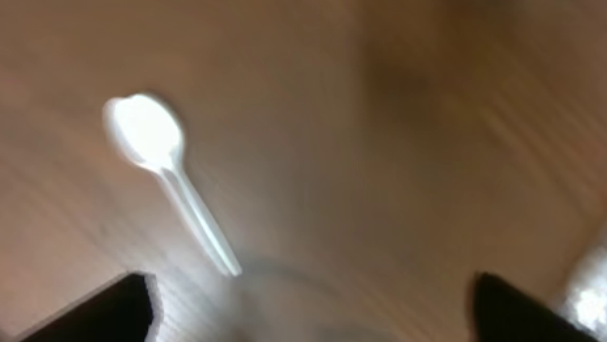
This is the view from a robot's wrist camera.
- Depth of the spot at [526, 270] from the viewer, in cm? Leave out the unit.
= 36.6
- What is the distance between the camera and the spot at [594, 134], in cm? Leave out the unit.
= 36.5
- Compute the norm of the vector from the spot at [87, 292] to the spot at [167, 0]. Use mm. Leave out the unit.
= 253
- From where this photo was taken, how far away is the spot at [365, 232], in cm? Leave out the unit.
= 36.2
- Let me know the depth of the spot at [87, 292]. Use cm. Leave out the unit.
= 35.9
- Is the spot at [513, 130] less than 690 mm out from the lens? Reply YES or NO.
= YES.
